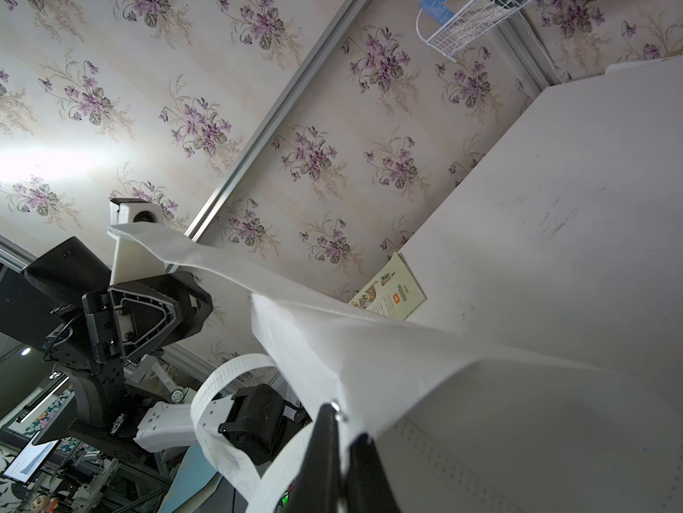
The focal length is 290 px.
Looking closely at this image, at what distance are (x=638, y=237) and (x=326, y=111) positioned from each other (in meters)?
0.54

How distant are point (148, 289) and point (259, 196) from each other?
1.455 ft

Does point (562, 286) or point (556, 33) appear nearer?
point (562, 286)

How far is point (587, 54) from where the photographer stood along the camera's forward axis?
20.26 inches

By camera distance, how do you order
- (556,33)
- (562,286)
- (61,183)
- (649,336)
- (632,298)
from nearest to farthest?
(649,336), (632,298), (562,286), (556,33), (61,183)

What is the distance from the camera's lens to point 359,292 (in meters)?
0.70

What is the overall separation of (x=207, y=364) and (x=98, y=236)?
0.40 m

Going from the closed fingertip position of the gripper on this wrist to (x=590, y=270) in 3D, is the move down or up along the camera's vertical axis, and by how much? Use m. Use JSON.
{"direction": "up", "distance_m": 0.036}

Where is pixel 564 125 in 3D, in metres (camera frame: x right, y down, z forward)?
(0.366, -0.201, 0.477)

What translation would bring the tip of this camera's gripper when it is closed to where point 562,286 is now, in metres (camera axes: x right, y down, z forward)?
(0.240, -0.020, 0.220)

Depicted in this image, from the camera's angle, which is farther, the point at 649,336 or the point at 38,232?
the point at 38,232

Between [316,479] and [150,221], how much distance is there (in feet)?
0.99

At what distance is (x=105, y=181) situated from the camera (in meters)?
0.62

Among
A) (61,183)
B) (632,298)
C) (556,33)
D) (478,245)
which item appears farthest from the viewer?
(61,183)

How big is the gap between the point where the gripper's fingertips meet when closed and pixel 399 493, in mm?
56

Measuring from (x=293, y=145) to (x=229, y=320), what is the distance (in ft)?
1.48

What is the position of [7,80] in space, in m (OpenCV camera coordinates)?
(-0.644, -0.315, 0.535)

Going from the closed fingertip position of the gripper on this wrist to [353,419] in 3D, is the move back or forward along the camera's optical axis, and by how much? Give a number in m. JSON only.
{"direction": "back", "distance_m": 0.017}

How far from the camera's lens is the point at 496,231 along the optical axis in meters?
0.45

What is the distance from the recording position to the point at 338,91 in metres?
0.61

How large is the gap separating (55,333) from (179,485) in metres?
0.70

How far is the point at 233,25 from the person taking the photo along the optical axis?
553mm

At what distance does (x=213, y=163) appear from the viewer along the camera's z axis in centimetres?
63.1

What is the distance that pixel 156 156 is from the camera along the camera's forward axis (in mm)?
613

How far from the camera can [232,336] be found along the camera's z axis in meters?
0.77

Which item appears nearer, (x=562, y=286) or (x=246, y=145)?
(x=562, y=286)

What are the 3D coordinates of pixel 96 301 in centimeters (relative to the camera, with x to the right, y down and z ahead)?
(-22.9, 3.9, 26.2)
